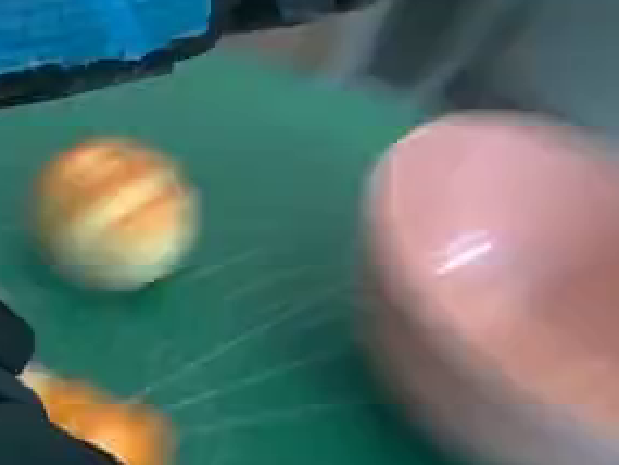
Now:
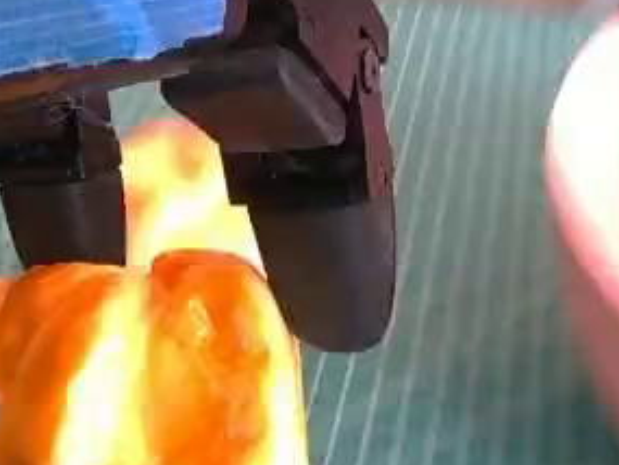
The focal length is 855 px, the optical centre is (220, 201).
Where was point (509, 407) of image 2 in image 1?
[309, 359]
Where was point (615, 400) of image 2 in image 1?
[385, 350]
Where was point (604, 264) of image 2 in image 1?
[397, 270]
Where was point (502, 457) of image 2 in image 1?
[305, 388]
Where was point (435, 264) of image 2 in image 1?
[264, 263]
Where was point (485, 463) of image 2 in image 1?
[295, 391]
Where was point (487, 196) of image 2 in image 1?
[298, 222]
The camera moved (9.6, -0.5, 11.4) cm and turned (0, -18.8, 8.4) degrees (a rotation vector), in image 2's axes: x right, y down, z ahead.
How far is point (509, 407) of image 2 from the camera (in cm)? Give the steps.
Match in image 1: (309, 359)
Lens distortion: small
With the camera's turn undone = (309, 359) rotated by (0, 18.8, -8.4) degrees = (639, 337)
Disparity in x = 639 − 509 = 130 px
Pixels from centre = 639 − 220 = 419 px
Depth = (focal length × move right − pixels from centre × move ahead) / disparity = (855 × 9.6 − 419 × 11.4) / 130 = (8208 − 4776.6) / 130 = 3431.4 / 130 = 26.4 cm
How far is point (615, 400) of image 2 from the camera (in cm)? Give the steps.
Match in image 1: (385, 350)
Lens distortion: small
With the camera's turn undone = (385, 350) rotated by (0, 18.8, -8.4) degrees = (731, 318)
Disparity in x = 731 − 615 = 116 px
Pixels from centre = 731 − 220 = 511 px
Depth = (focal length × move right − pixels from centre × move ahead) / disparity = (855 × 9.6 − 511 × 11.4) / 116 = (8208 − 5825.4) / 116 = 2382.6 / 116 = 20.5 cm
